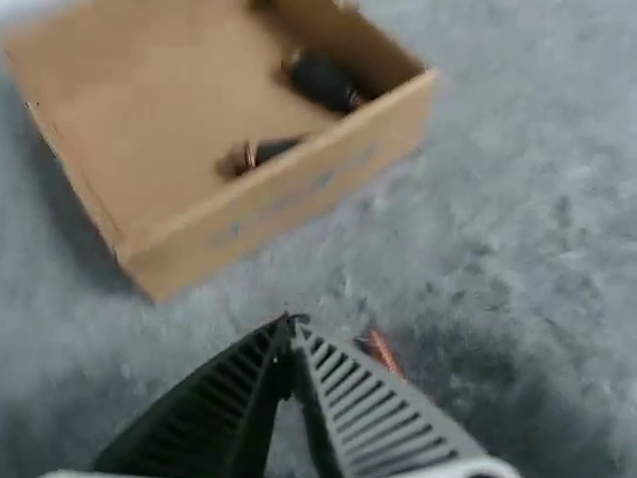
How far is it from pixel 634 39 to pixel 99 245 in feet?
1.013

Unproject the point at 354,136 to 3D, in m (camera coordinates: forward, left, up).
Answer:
(0.215, -0.015, 0.042)

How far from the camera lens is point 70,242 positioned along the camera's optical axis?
0.248 meters

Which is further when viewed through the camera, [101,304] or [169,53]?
[169,53]

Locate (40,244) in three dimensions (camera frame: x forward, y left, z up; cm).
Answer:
(24.8, 13.2, -0.3)

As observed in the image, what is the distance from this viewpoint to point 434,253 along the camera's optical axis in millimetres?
238

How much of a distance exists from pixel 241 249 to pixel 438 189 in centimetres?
10.0

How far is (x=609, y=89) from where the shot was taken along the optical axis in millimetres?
280

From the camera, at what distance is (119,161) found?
26.8cm

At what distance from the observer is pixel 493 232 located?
243 millimetres

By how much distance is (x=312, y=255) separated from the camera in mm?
240

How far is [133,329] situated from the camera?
0.742 feet

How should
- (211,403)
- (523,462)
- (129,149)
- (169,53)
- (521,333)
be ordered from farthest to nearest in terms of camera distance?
(169,53) → (129,149) → (521,333) → (523,462) → (211,403)

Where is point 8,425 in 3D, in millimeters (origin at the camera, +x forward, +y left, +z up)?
(209, 125, -76)

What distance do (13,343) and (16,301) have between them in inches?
0.79

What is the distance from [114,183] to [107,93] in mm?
61

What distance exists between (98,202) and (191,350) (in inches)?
3.59

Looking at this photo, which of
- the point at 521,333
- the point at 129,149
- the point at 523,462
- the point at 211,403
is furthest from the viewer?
the point at 129,149

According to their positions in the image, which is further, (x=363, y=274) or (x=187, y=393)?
(x=363, y=274)

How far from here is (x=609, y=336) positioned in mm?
218

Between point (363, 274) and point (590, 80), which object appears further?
point (590, 80)

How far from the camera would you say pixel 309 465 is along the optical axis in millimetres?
199

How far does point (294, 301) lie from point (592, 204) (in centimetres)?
14.8
